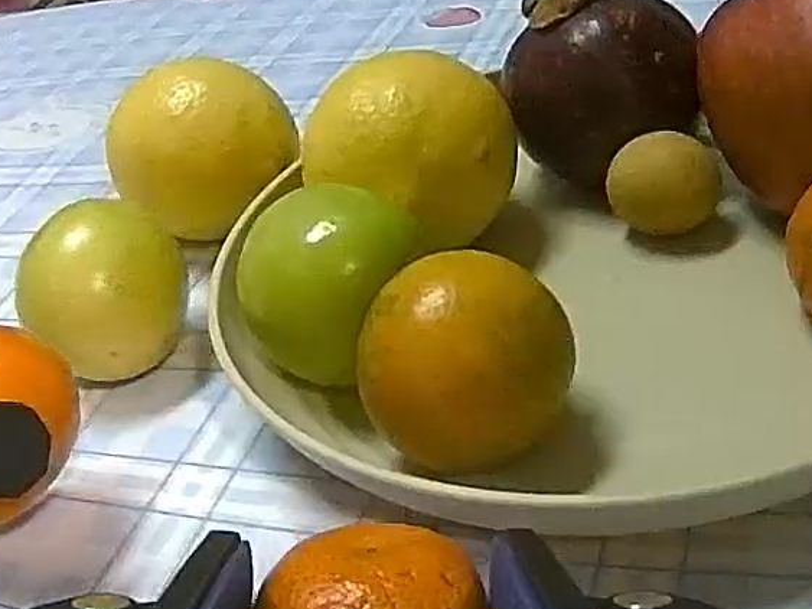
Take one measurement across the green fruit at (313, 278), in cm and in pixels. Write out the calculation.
True span ≈ 4.3 cm
Opposite edges: (273, 361), (358, 187)
Apparent span = √((358 − 273)² + (361 − 187)²) = 194 px
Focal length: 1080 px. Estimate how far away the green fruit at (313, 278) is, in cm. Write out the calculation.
Depth = focal length × true span ÷ apparent span = 1080 × 4.3 ÷ 194 = 23.9 cm
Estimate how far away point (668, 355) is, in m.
0.24
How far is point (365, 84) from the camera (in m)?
0.27
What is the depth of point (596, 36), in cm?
27.1
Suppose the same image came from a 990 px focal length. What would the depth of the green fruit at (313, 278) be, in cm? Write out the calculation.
Depth = focal length × true span ÷ apparent span = 990 × 4.3 ÷ 194 = 21.9 cm
